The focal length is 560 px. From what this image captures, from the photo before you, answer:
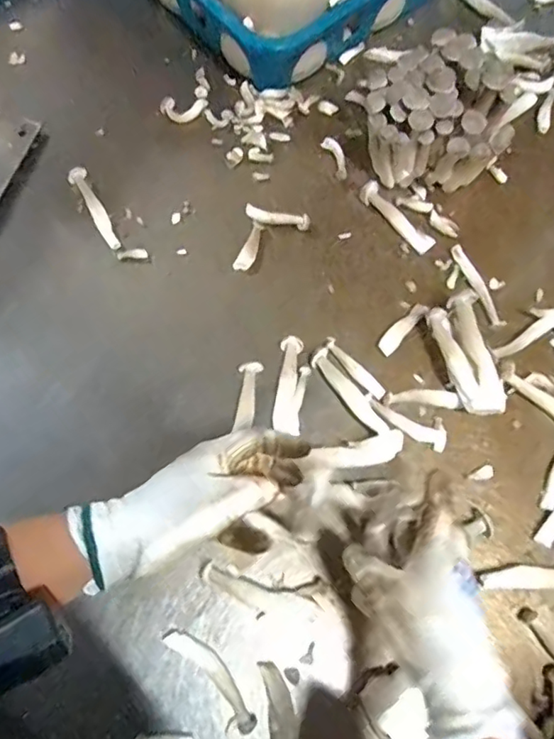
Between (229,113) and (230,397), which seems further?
(229,113)

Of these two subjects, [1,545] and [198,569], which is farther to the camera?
[198,569]

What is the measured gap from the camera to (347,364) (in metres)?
0.555

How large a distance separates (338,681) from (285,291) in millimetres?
362

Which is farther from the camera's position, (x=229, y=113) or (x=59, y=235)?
(x=229, y=113)

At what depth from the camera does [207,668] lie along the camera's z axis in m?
0.470

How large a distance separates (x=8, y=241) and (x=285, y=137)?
33.6cm

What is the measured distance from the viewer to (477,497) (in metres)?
0.525

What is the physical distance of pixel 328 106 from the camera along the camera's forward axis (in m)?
0.679

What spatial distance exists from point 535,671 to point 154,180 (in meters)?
0.614

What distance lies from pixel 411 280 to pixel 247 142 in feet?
0.833

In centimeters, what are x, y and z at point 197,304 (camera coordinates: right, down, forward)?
(-8.3, -6.7, 58.7)

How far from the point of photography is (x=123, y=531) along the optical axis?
35.0 cm

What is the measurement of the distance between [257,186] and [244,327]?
0.587 feet

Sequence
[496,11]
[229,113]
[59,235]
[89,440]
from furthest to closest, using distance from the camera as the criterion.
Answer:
[496,11] > [229,113] > [59,235] > [89,440]

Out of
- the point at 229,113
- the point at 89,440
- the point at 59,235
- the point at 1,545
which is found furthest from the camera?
the point at 229,113

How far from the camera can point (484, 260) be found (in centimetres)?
60.7

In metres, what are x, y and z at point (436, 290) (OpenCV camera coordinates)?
(0.169, -0.083, 0.594)

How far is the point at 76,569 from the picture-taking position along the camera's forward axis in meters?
0.348

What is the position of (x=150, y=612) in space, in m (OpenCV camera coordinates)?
(-0.107, 0.205, 0.478)

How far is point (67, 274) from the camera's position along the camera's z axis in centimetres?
59.2

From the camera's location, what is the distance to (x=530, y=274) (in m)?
0.600

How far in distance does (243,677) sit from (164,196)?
488mm
